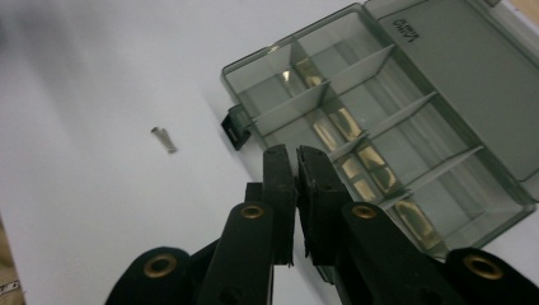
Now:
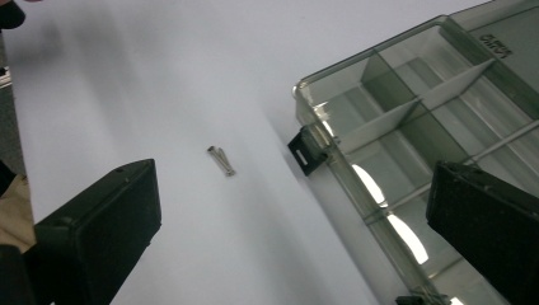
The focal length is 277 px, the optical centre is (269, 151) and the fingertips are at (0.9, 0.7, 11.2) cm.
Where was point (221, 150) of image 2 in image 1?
[164, 130]
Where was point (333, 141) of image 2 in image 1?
[252, 121]
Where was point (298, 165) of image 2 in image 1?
[230, 142]
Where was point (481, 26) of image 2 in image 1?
[397, 11]
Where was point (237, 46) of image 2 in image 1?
[179, 32]
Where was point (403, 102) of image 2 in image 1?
[316, 84]
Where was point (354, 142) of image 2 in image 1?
[275, 120]
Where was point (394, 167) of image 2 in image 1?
[315, 140]
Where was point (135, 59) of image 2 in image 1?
[81, 47]
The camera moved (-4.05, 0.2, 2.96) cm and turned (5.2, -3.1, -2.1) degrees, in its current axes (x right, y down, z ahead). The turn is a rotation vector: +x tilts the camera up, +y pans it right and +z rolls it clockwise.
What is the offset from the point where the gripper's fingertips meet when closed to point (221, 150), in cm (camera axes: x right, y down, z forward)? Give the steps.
Same point in image 1: (164, 130)
Lens distortion: small
Without the rotation = (164, 130) rotated by (-5.2, 3.1, 2.1) degrees = (181, 152)
Disparity in x = 181 − 221 = -40 px
Pixels from centre = 181 − 269 = -88 px
Depth = (focal length × move right − pixels from centre × move ahead) / disparity = (277 × (-4.05) − (-88) × 2.96) / (-40) = (-1121.85 − (-260.48)) / (-40) = -861.37 / (-40) = 21.5 cm
Right of the camera = (x − centre x) × depth / focal length = (221 − 269) × 21.5 / 277 = -3.7 cm
Down from the camera = (y − centre y) × depth / focal length = (150 − 151) × 21.5 / 277 = -0.1 cm
Offset = (right, down, depth) − fingertips = (-3.7, -0.1, 21.5) − (0.9, 0.7, 11.2) = (-4.6, -0.8, 10.3) cm
Is that point where the fingertips would close? no
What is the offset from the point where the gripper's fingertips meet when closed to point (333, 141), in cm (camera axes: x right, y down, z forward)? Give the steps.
Same point in image 1: (252, 121)
Lens distortion: small
Without the rotation = (252, 121) rotated by (-5.2, 3.1, 2.1) degrees = (268, 146)
Disparity in x = 268 − 333 = -65 px
Pixels from centre = 268 − 269 = -1 px
Depth = (focal length × move right − pixels from centre × move ahead) / disparity = (277 × (-4.05) − (-1) × 2.96) / (-65) = (-1121.85 − (-2.96)) / (-65) = -1118.89 / (-65) = 17.2 cm
Right of the camera = (x − centre x) × depth / focal length = (333 − 269) × 17.2 / 277 = 4.0 cm
Down from the camera = (y − centre y) × depth / focal length = (141 − 151) × 17.2 / 277 = -0.6 cm
Offset = (right, down, depth) − fingertips = (4.0, -0.6, 17.2) − (0.9, 0.7, 11.2) = (3.1, -1.3, 6.0) cm
Is that point where the fingertips would close? no
